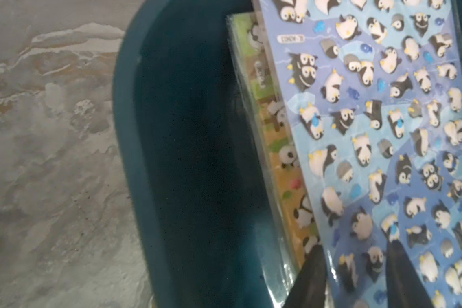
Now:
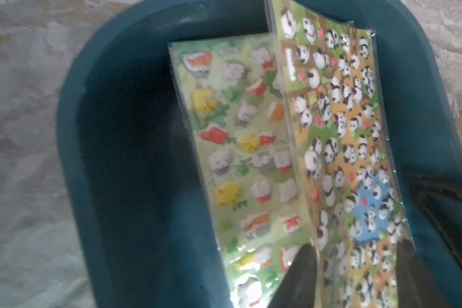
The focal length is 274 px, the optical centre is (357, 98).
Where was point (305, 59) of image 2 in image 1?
moved
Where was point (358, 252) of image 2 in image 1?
moved
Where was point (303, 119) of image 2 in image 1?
moved
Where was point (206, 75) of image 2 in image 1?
moved
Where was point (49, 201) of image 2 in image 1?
[60, 268]
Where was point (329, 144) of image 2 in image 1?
moved
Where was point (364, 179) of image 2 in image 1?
moved
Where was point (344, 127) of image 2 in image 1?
moved
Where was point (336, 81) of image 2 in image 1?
moved
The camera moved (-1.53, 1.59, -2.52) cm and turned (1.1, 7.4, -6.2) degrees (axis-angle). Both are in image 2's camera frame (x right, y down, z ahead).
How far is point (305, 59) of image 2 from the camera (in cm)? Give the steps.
Same point in image 1: it moved, so can't triangulate
Depth ≈ 12.9 cm
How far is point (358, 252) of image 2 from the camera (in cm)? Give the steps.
Same point in image 1: it moved, so can't triangulate
Depth ≈ 14.7 cm
